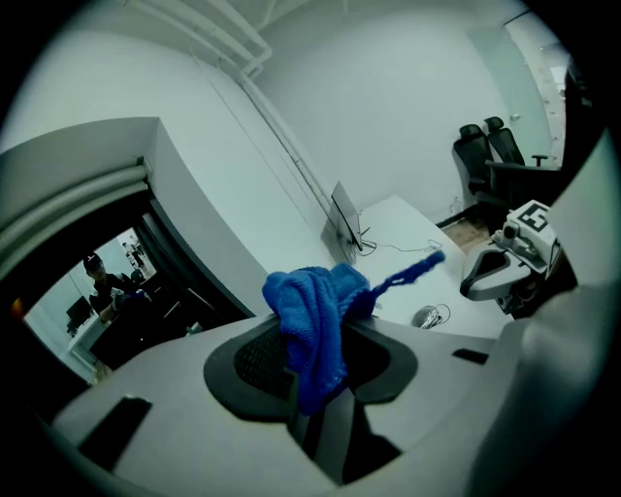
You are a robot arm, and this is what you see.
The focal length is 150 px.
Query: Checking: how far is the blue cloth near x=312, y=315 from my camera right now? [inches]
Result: approx. 3.2 inches
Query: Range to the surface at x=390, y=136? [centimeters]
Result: approx. 119.0 centimeters
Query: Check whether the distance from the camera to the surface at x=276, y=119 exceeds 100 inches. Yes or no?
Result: no
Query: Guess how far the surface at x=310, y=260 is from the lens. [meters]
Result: approx. 0.688 meters
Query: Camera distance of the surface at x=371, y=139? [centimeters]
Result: approx. 124.1 centimeters
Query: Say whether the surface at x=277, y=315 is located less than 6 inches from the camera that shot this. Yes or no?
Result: yes
